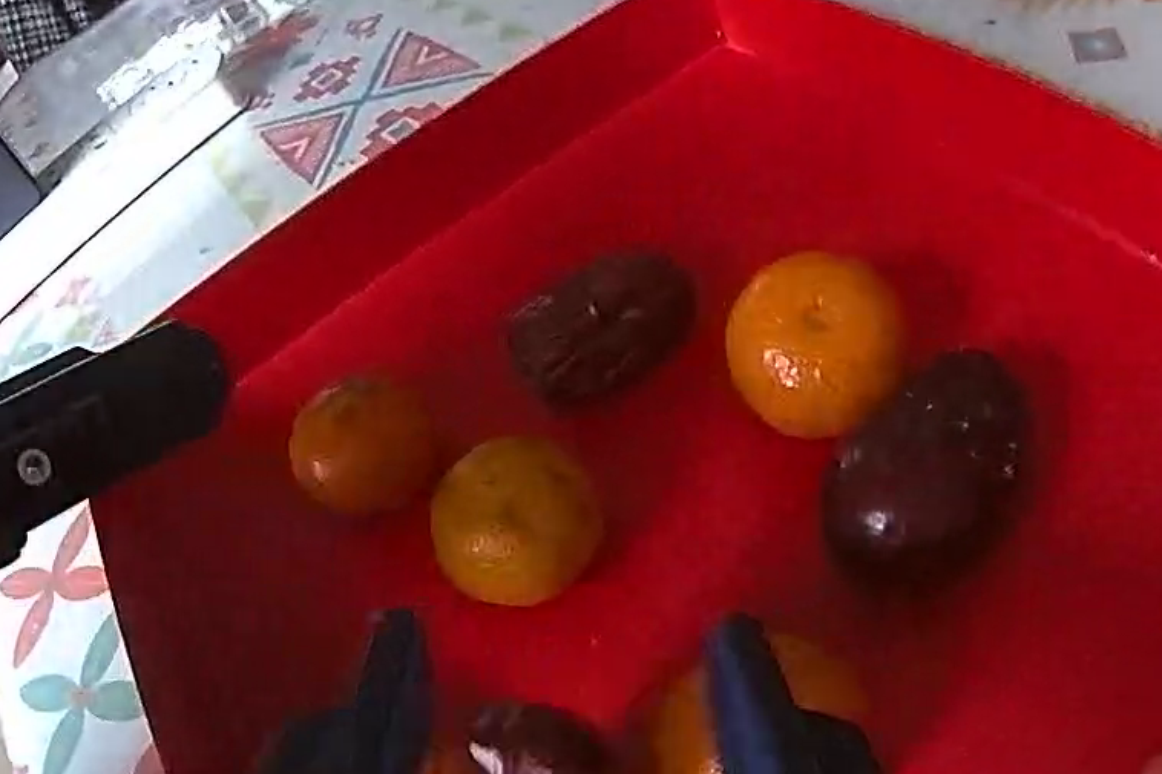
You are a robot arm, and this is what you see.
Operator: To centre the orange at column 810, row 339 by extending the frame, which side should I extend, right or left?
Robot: right
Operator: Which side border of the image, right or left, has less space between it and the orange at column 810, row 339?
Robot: right
